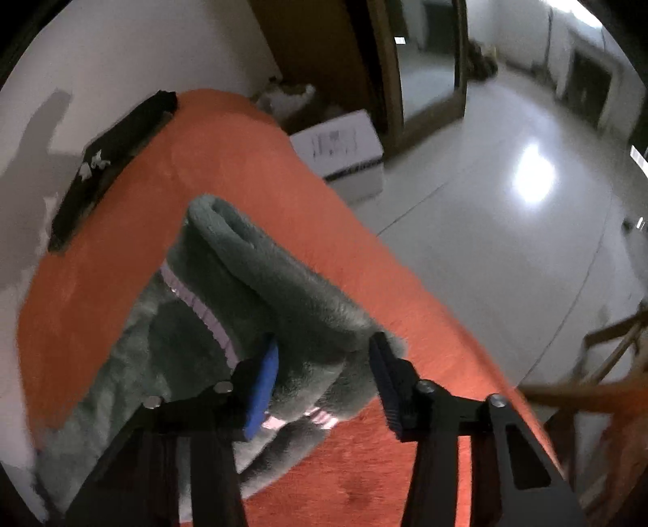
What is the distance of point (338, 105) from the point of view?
26.35 inches

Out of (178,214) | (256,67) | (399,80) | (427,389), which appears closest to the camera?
(427,389)

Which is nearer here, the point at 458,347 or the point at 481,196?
the point at 458,347

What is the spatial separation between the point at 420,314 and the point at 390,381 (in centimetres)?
14.6

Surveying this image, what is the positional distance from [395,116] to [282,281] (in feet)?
2.364

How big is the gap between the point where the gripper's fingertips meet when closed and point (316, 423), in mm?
52

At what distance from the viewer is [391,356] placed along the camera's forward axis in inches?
3.72

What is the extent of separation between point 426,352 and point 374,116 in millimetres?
703

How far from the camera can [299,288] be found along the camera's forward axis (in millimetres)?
124

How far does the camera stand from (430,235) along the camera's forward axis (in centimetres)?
69.6

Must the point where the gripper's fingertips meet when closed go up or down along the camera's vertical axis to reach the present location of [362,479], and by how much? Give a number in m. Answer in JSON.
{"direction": "down", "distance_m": 0.126}

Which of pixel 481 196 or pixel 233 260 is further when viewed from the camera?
pixel 481 196

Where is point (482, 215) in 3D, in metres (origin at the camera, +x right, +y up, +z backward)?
(0.509, 0.187, -0.672)

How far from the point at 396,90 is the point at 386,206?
1.232 feet

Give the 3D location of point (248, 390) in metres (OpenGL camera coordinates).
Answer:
(-0.024, -0.038, -0.072)

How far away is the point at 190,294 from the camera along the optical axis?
0.147 m

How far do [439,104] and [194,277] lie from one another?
3.314 ft

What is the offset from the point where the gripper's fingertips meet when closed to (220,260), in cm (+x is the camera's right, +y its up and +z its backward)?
(-6.2, 4.5, -0.9)

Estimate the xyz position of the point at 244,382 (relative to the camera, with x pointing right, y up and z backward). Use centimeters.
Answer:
(-2.7, -3.6, -7.6)

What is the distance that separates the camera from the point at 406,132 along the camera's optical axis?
2.421ft

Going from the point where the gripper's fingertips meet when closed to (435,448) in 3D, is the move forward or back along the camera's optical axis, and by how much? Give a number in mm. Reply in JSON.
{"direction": "back", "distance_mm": 82}

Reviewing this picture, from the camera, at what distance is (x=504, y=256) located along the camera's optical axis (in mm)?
607

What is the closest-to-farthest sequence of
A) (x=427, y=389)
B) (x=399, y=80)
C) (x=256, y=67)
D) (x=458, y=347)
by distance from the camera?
1. (x=427, y=389)
2. (x=458, y=347)
3. (x=399, y=80)
4. (x=256, y=67)

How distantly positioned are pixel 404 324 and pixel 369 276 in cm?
5.4

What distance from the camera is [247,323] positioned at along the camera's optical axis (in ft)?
0.437

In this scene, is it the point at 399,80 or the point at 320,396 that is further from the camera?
the point at 399,80

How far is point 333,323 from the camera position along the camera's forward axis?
12.1cm
